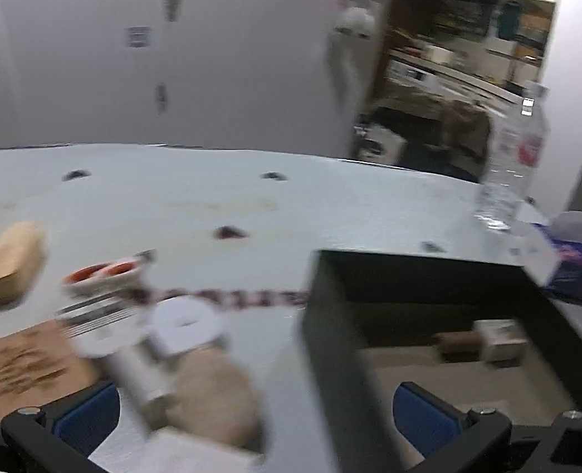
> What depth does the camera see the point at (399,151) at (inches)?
~46.5 in.
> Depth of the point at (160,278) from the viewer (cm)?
~32.4 cm.
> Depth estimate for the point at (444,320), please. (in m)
~0.327 m.
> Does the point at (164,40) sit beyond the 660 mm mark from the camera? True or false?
True.
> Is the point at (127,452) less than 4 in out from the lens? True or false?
False.
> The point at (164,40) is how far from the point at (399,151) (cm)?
~72.5 cm.
